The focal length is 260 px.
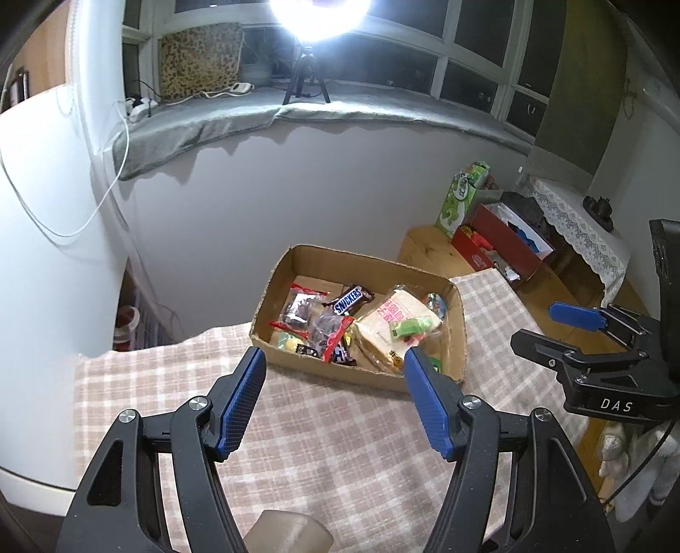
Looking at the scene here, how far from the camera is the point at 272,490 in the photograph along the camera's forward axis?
21.4cm

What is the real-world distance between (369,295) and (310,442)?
0.753 ft

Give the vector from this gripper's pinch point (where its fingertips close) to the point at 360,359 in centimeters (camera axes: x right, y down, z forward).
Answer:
(3.3, 6.6, 20.3)

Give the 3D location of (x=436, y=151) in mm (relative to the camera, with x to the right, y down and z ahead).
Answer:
(330, -429, 731)

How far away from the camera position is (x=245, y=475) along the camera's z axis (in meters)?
0.220

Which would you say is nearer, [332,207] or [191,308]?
[332,207]

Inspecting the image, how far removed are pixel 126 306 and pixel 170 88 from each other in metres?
0.910

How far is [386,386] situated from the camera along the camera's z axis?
29.5 cm

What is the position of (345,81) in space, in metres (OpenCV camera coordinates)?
(0.055, -1.076, 1.093)

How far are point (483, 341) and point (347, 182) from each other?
557mm

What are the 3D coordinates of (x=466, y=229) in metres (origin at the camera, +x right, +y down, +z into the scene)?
(0.489, -0.197, 0.874)

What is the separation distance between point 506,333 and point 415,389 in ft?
1.295

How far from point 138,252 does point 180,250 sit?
0.446ft

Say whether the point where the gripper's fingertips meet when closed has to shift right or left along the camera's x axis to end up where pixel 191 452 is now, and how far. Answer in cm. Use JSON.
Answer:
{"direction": "left", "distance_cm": 4.1}

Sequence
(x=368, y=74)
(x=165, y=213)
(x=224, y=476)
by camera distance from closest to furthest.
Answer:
(x=224, y=476)
(x=165, y=213)
(x=368, y=74)

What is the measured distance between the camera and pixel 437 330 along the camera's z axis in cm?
34.0

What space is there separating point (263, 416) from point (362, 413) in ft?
0.391

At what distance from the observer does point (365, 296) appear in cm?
39.0

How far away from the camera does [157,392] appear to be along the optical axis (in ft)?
0.861

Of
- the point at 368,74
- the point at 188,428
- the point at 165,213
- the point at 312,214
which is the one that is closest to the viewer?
the point at 188,428

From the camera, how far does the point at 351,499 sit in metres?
0.216

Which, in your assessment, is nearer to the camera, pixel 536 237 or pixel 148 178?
pixel 148 178

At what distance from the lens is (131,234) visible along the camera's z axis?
542 millimetres

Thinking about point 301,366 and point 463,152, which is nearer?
point 301,366

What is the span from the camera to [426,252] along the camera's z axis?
897 millimetres

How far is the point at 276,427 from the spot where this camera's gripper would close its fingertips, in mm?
202

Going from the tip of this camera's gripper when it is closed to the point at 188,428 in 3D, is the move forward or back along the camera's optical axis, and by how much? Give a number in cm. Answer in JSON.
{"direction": "back", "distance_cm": 6.7}
